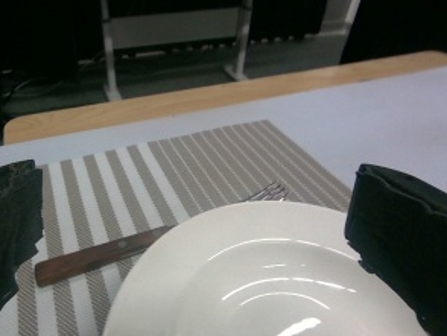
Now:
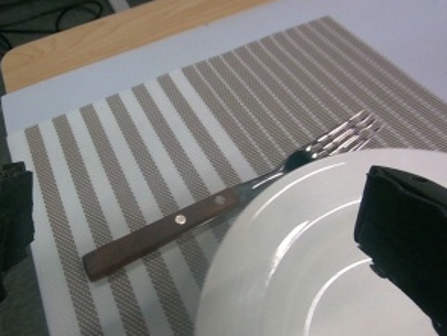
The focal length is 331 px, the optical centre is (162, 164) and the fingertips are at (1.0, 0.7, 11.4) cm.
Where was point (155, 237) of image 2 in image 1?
[99, 255]
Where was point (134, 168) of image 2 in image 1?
[94, 207]
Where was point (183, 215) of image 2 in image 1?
[125, 241]
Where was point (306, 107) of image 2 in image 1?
[239, 178]
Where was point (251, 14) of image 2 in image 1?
[209, 112]
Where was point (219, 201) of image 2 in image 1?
[156, 234]
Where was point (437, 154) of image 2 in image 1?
[324, 209]
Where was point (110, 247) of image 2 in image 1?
[59, 259]
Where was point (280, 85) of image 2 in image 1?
[222, 162]
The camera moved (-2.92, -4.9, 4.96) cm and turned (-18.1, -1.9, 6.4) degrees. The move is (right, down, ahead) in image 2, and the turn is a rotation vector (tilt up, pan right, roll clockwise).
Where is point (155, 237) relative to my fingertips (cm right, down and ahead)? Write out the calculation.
In image 1: (99, 255)
Lens distortion: small
With the camera's turn undone = (99, 255) rotated by (18.1, 1.9, -6.4) degrees = (117, 154)
Disparity in y = 154 - 237 = -83 px
Pixels from centre = 154 - 164 = -10 px
Depth = (focal length · move down - pixels from centre · move ahead) / disparity = (331 · (-4.9) - (-10) · 4.96) / (-83) = (-1621.9 - (-49.6)) / (-83) = -1572.3 / (-83) = 18.9 cm
Right of the camera = (x - centre x) · depth / focal length = (155 - 162) · 18.9 / 331 = -0.4 cm
Down from the camera = (y - centre y) · depth / focal length = (237 - 164) · 18.9 / 331 = 4.2 cm
Offset = (right, down, depth) - fingertips = (-0.4, 4.2, 18.9) - (1.0, 0.7, 11.4) = (-1.4, 3.5, 7.5) cm
Is that point where the fingertips would close? no
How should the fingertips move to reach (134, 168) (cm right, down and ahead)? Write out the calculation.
In image 1: (94, 207)
Lens distortion: small
With the camera's turn undone = (94, 207) rotated by (18.1, 1.9, -6.4) degrees = (104, 109)
Disparity in y = 109 - 168 = -59 px
Pixels from centre = 109 - 164 = -55 px
Depth = (focal length · move down - pixels from centre · move ahead) / disparity = (331 · (-4.9) - (-55) · 4.96) / (-59) = (-1621.9 - (-272.8)) / (-59) = -1349.1 / (-59) = 22.9 cm
Right of the camera = (x - centre x) · depth / focal length = (134 - 162) · 22.9 / 331 = -1.9 cm
Down from the camera = (y - centre y) · depth / focal length = (168 - 164) · 22.9 / 331 = 0.3 cm
Offset = (right, down, depth) - fingertips = (-1.9, 0.3, 22.9) - (1.0, 0.7, 11.4) = (-2.9, -0.4, 11.5) cm
Is that point where the fingertips would close? no
